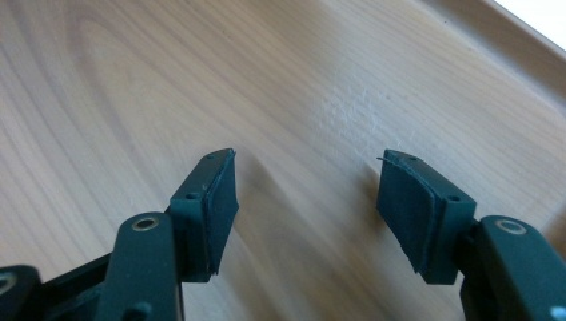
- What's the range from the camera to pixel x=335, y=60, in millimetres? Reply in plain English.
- The z-distance from the camera to pixel x=335, y=60 is 124 millimetres.
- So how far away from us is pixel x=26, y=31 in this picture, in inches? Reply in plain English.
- The distance from the camera to pixel x=26, y=31 is 5.3 inches.
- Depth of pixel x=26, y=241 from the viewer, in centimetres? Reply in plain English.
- The camera is separated from pixel x=26, y=241 by 11.5 centimetres.
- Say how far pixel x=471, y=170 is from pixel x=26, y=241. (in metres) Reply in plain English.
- Between pixel x=471, y=170 and pixel x=26, y=241, the distance is 0.178 metres.
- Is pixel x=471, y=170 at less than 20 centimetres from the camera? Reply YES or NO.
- YES
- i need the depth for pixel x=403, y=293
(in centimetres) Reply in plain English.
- Pixel x=403, y=293 is at a depth of 10.5 centimetres.
